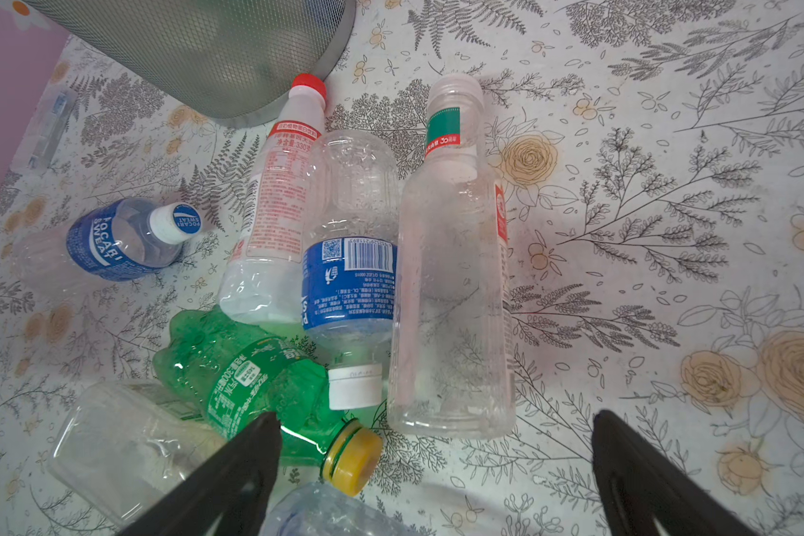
Relative to the jaws, the side-to-side position of the green bottle seen at column 230, row 367 is 119 mm left.
In the gripper frame, the vertical correction needed to align with the green-and-red neck label seen at column 443, row 129 is 59 mm up.
The Euclidean distance from the gripper fingertips to the blue label seen at column 348, row 266 is 108 mm.
